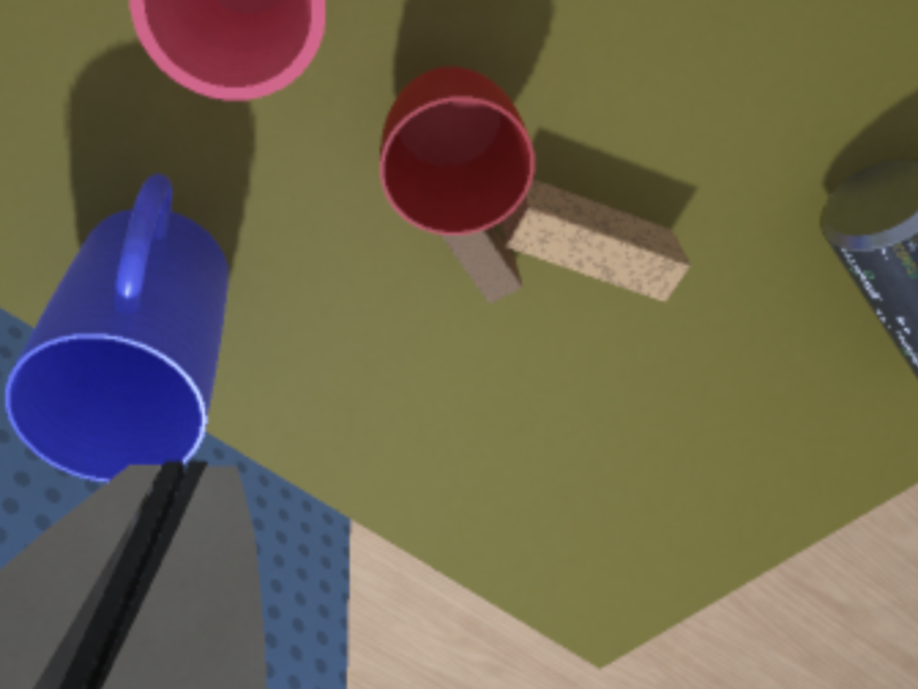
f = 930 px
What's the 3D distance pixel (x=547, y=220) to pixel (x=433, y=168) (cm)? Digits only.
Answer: 5.6
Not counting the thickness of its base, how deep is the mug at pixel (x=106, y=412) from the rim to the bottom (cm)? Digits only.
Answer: 9.4
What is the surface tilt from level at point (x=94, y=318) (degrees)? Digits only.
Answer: 89
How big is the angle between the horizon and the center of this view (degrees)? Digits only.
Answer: 52
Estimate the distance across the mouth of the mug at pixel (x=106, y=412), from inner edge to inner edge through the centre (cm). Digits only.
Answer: 7.6
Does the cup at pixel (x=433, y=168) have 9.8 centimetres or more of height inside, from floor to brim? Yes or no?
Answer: no
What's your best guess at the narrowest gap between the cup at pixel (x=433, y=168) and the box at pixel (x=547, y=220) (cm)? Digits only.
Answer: 1.7
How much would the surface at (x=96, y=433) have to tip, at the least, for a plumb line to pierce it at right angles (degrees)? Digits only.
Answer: 89
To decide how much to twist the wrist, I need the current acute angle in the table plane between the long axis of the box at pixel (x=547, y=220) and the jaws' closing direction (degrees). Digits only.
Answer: 22
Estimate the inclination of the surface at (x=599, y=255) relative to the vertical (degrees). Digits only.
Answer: 90
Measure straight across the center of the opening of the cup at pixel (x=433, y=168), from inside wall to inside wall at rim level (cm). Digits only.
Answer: 5.8
